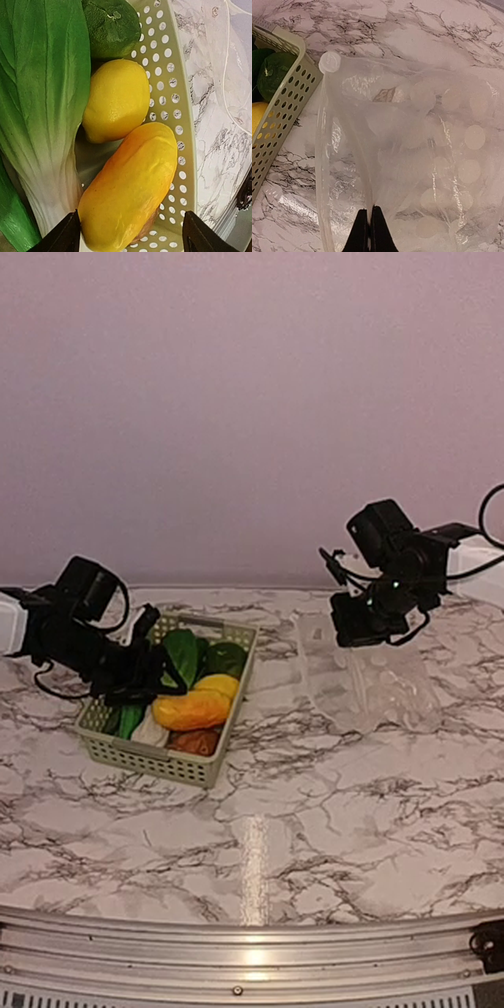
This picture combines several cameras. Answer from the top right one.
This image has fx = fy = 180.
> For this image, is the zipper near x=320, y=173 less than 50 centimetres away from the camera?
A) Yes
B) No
A
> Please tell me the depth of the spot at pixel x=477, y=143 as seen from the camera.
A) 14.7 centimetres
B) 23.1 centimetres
B
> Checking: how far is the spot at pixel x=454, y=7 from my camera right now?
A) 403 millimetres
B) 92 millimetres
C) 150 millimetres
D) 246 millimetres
D
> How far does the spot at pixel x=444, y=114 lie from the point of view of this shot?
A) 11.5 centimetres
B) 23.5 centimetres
B
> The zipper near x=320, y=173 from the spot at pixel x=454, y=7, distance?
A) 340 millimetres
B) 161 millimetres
A
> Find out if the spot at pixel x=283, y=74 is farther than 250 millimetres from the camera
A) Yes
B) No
B
